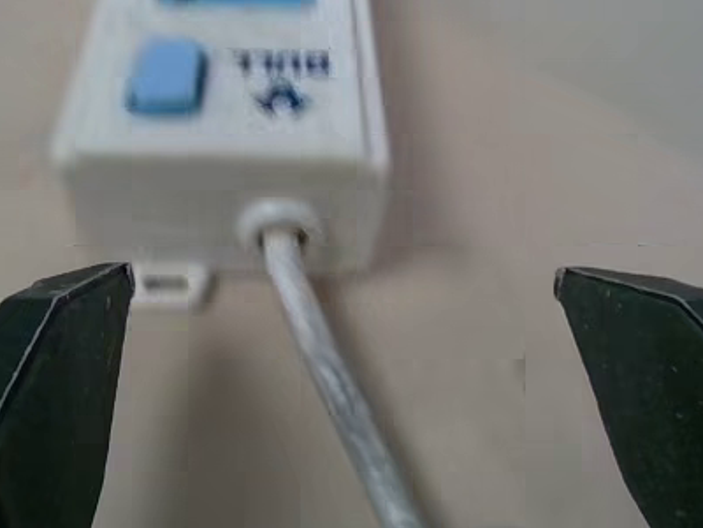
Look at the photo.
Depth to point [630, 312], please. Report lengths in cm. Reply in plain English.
In camera coordinates, point [630, 312] has a depth of 8.7 cm.
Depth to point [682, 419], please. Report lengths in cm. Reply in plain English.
In camera coordinates, point [682, 419] has a depth of 7.9 cm.
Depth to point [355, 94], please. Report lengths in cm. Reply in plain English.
In camera coordinates, point [355, 94] has a depth of 12.6 cm.
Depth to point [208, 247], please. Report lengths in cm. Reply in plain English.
In camera coordinates, point [208, 247] has a depth of 13.2 cm.
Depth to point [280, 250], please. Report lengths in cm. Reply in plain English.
In camera coordinates, point [280, 250] has a depth of 12.4 cm.
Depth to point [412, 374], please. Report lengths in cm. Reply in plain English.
In camera coordinates, point [412, 374] has a depth of 12.9 cm.
